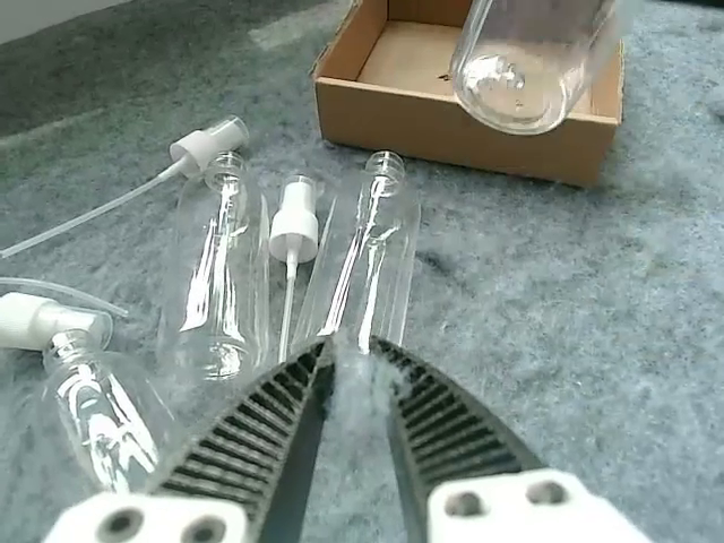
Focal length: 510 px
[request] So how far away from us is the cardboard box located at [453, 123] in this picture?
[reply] about 26.1 cm
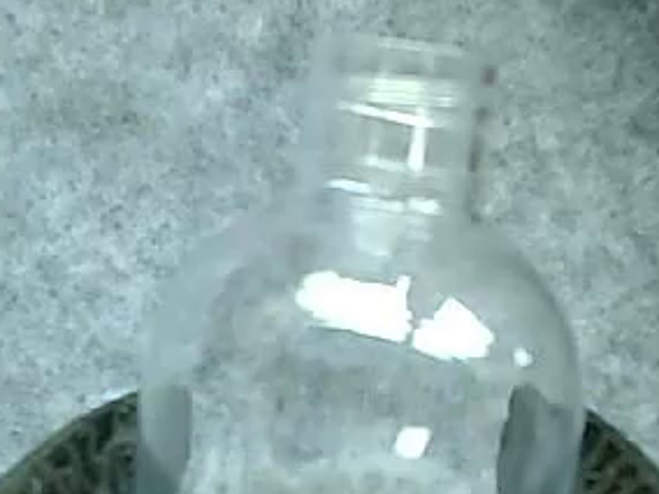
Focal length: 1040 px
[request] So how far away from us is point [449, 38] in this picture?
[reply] about 15.6 cm
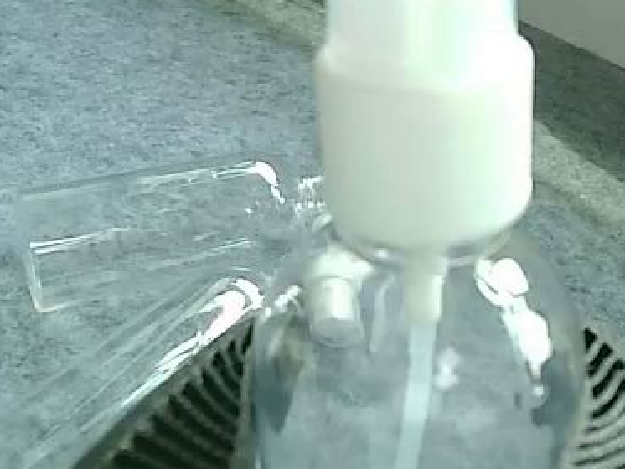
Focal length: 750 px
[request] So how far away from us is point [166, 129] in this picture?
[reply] about 34.8 cm
